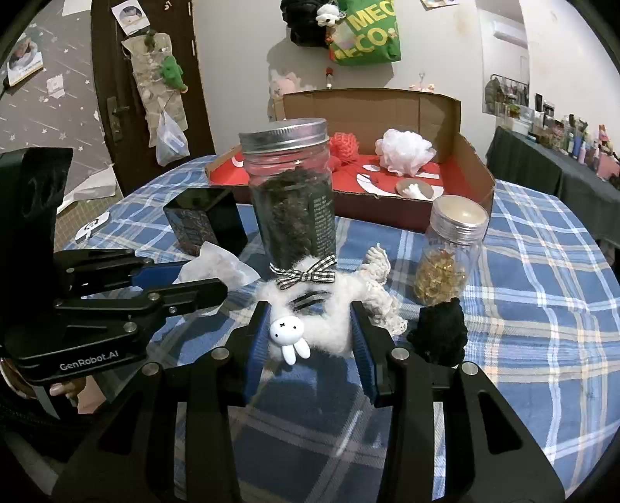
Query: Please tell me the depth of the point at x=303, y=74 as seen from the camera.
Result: It's 110 cm away.
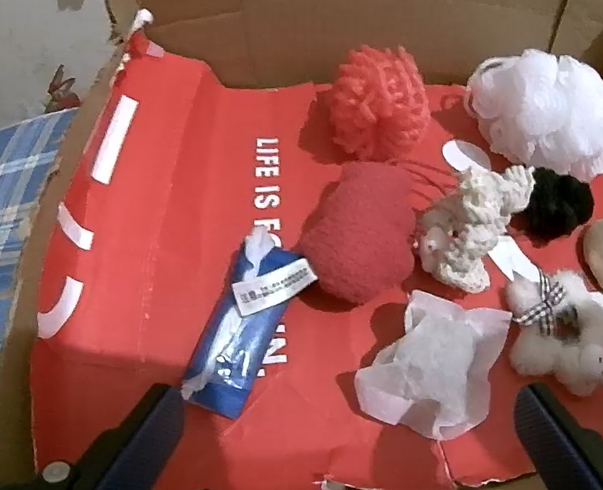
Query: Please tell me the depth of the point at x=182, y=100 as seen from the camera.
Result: It's 23 cm away.
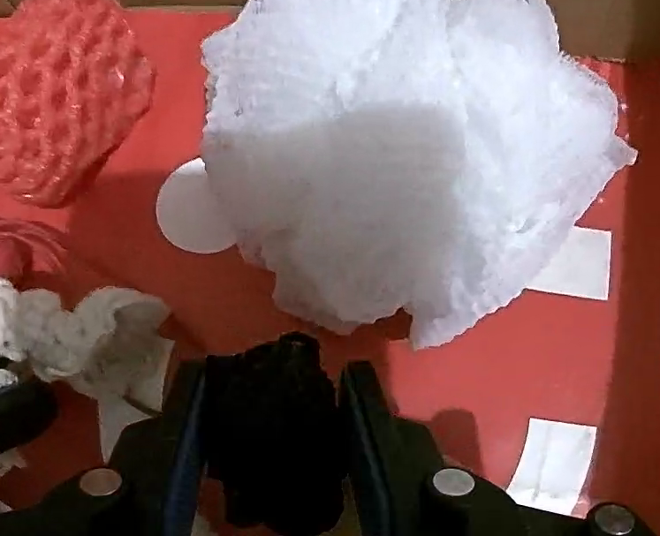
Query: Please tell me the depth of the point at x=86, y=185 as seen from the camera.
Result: It's 17 cm away.
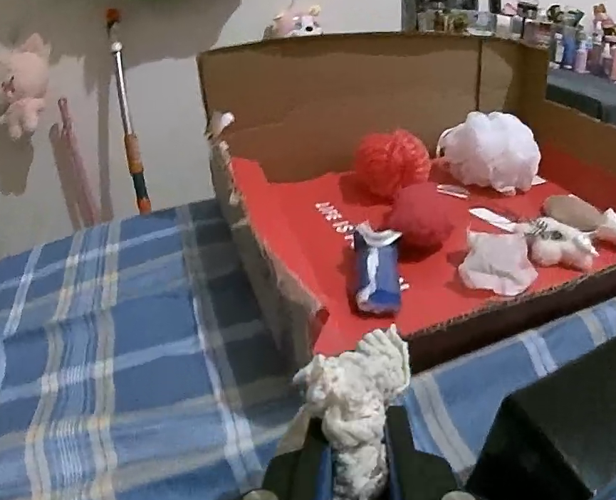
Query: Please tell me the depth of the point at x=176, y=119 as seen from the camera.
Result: It's 114 cm away.
